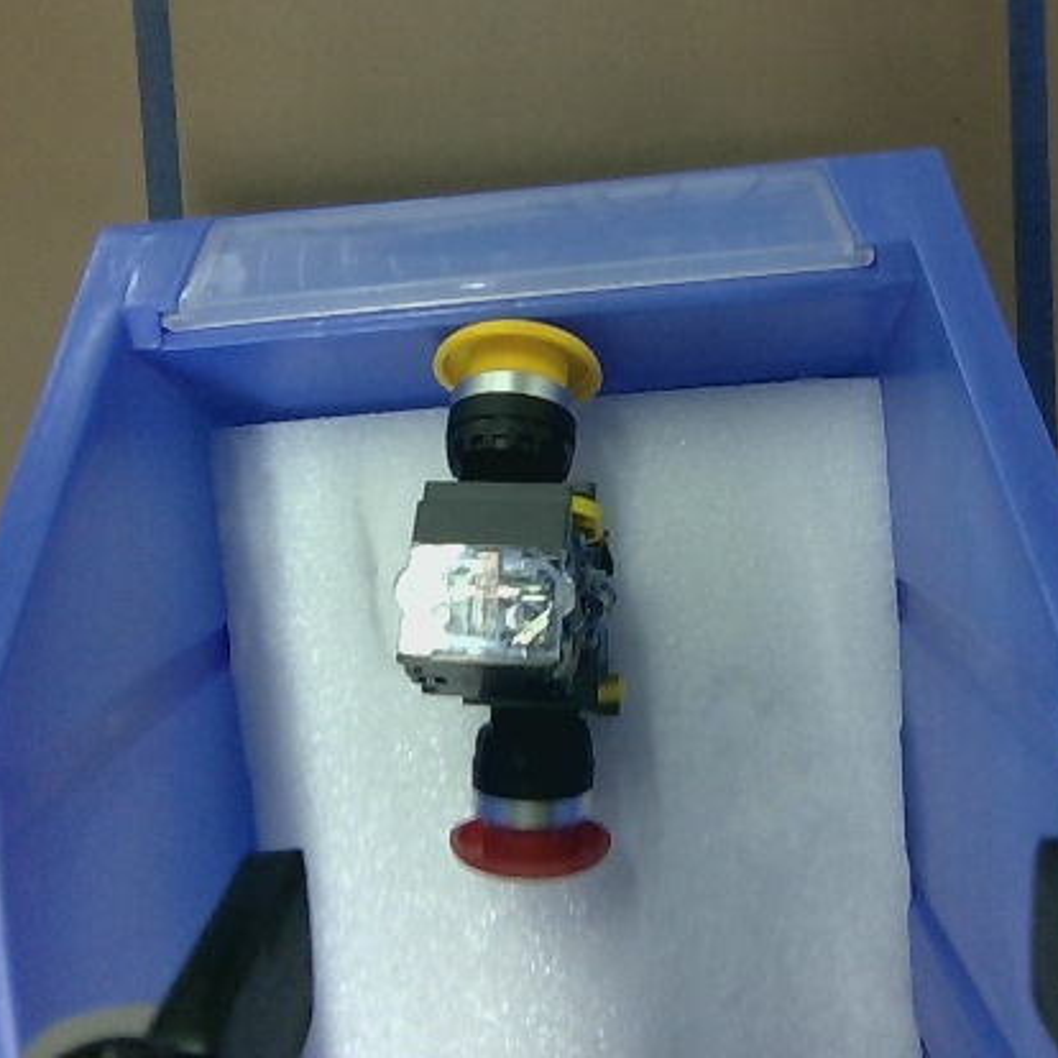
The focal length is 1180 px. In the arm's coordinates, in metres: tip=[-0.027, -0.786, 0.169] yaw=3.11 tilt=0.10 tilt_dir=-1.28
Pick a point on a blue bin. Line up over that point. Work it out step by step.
Blue bin: pixel (83, 752)
Where the gripper would land: (640, 659)
Offset right in the picture ≈ -0.114 m
Offset up in the picture ≈ -0.004 m
Picture right, in the arm's axes = (cos(yaw), sin(yaw)) = (cos(3.11), sin(3.11)) = (-1.000, 0.032)
Picture up, in the arm's axes = (-sin(yaw), cos(yaw)) = (-0.032, -1.000)
Move = offset right * picture right + offset up * picture up = -0.114 * (-1.000, 0.032) + (-0.004) * (-0.032, -1.000) = (0.114, 0.000) m
Goal = tip + move = (-0.027, -0.786) + (0.114, 0.000) = (0.087, -0.786) m
Distance to move = sqrt(0.114^2 + 0.000^2) = 0.114 m
Lined up before moving (within 0.02 m)? 0.114 >= 0.02, so no
